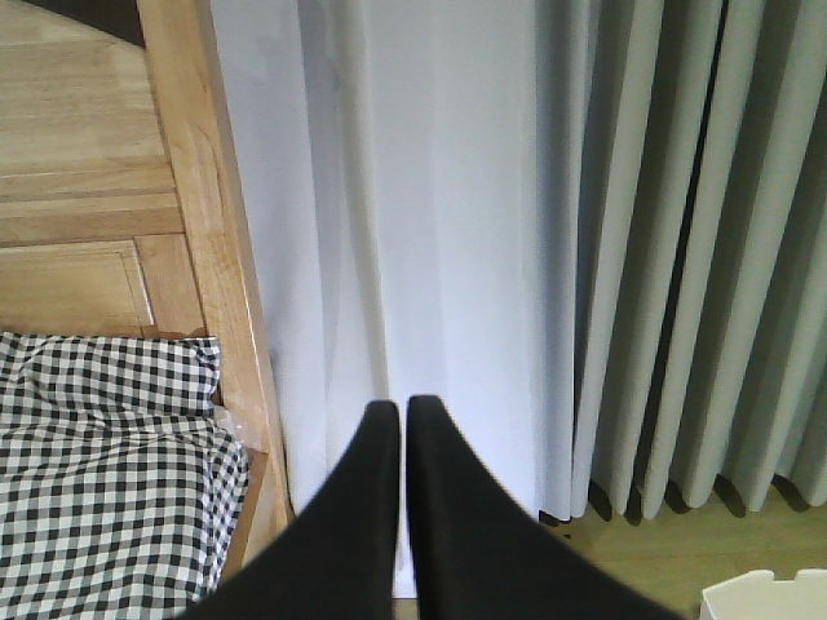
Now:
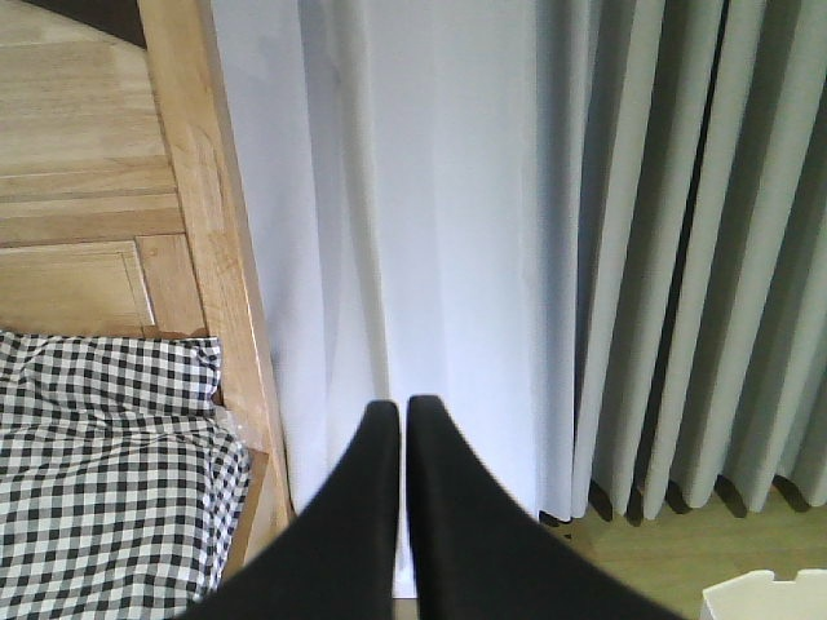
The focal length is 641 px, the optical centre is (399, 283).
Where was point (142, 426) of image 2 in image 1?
[141, 426]
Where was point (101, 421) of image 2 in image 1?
[100, 421]
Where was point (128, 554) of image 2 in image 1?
[127, 554]
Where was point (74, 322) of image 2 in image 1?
[73, 322]
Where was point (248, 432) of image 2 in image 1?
[248, 431]
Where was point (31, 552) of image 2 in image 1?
[30, 552]
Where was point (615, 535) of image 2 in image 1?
[615, 534]
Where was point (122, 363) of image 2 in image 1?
[121, 363]
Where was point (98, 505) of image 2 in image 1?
[98, 505]
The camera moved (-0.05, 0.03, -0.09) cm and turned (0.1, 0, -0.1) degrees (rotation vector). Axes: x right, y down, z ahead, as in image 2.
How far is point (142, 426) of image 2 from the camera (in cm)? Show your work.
Match in image 1: (141, 426)
Lens distortion: small
Without the rotation = (141, 426) rotated by (-0.1, 0, 0.1) degrees = (141, 427)
Shift in x = 141 - 142 = -1 px, too small to triangulate
Estimated depth ≈ 78.6 cm
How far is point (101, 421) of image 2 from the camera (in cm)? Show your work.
Match in image 1: (100, 421)
Lens distortion: small
Without the rotation = (100, 421) rotated by (-0.1, 0, 0.1) degrees = (100, 422)
Shift in x = 100 - 101 = -1 px, too small to triangulate
Estimated depth ≈ 78.8 cm
